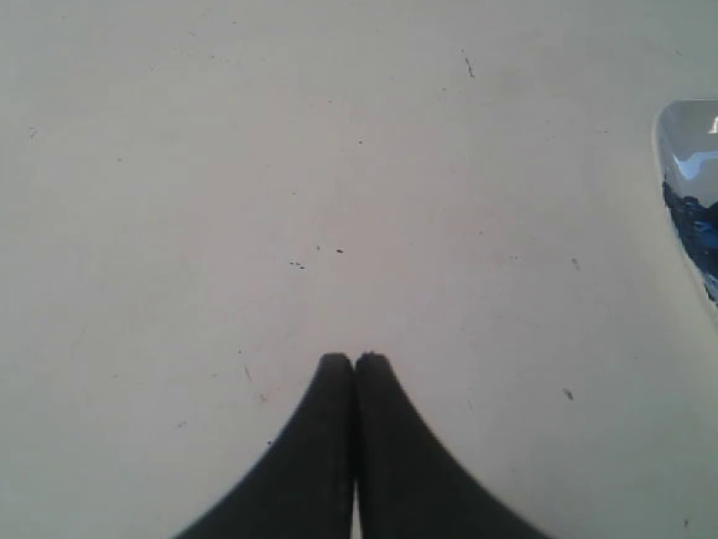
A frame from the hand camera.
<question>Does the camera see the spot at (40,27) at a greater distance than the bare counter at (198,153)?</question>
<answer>Yes</answer>
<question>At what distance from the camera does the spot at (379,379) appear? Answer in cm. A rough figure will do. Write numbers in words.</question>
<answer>Ten centimetres</answer>
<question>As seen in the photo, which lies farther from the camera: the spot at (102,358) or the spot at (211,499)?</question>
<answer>The spot at (102,358)</answer>
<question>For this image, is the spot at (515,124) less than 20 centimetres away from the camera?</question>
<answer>No</answer>
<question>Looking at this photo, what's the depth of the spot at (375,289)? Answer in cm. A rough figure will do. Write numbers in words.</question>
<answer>Twenty-nine centimetres</answer>
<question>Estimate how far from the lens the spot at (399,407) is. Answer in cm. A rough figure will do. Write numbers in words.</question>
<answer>Nine centimetres</answer>
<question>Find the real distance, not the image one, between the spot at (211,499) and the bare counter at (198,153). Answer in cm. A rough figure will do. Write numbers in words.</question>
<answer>Twenty-two centimetres</answer>
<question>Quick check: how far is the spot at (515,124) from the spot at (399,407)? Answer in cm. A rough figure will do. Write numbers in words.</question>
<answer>Thirty-two centimetres</answer>
